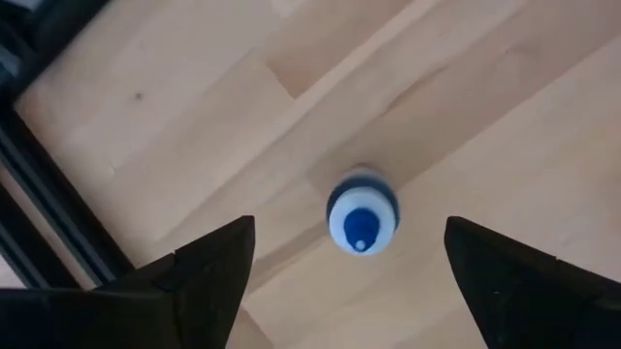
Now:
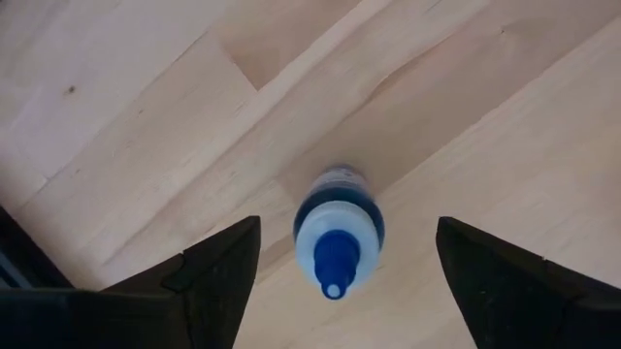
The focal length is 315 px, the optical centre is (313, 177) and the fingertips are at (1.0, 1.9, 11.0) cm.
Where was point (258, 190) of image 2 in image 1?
[291, 184]
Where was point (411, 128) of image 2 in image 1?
[425, 134]
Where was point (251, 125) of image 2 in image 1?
[287, 129]
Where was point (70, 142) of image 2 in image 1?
[135, 140]
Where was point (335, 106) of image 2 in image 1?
[359, 114]
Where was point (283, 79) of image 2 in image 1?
[316, 91]
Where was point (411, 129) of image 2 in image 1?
[425, 135]
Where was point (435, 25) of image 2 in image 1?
[447, 46]
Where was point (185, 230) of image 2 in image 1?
[229, 216]
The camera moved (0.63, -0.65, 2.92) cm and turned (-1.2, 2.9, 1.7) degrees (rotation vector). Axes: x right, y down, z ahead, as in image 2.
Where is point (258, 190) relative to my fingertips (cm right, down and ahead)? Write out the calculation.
In image 1: (291, 184)
Lens distortion: small
With the camera's turn undone = (291, 184) rotated by (1.2, -2.9, -1.7) degrees = (275, 178)
Parallax in x = 275 - 258 = 17 px
Pixels from centre = 275 - 313 = -38 px
Depth = (focal length · move right - pixels from centre · move ahead) / parallax = (315 · 0.63 - (-38) · 2.92) / 17 = (198.45 - (-110.96)) / 17 = 309.41 / 17 = 18.2 cm
Right of the camera = (x - centre x) · depth / focal length = (258 - 313) · 18.2 / 315 = -3.2 cm
Down from the camera = (y - centre y) · depth / focal length = (190 - 177) · 18.2 / 315 = 0.8 cm
Offset = (right, down, depth) - fingertips = (-3.2, 0.8, 18.2) - (1.0, 1.9, 11.0) = (-4.2, -1.1, 7.2) cm
Would the fingertips close on that exact spot? no
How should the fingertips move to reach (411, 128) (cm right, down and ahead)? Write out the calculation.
In image 1: (425, 134)
Lens distortion: small
With the camera's turn undone = (425, 134) rotated by (1.2, -2.9, -1.7) degrees = (406, 125)
Parallax in x = 406 - 411 = -5 px, too small to triangulate
Depth by eye ≈ 17.4 cm
Right of the camera = (x - centre x) · depth / focal length = (411 - 313) · 17.4 / 315 = 5.4 cm
Down from the camera = (y - centre y) · depth / focal length = (128 - 177) · 17.4 / 315 = -2.7 cm
Offset = (right, down, depth) - fingertips = (5.4, -2.7, 17.4) - (1.0, 1.9, 11.0) = (4.4, -4.6, 6.4) cm
Would the fingertips close on that exact spot? no
